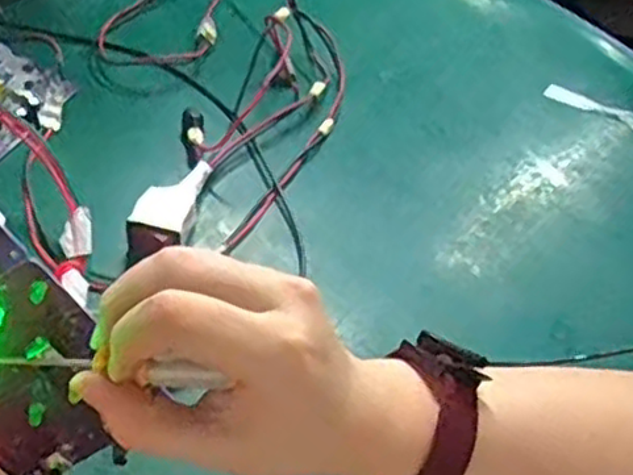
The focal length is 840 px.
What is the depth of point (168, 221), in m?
0.485
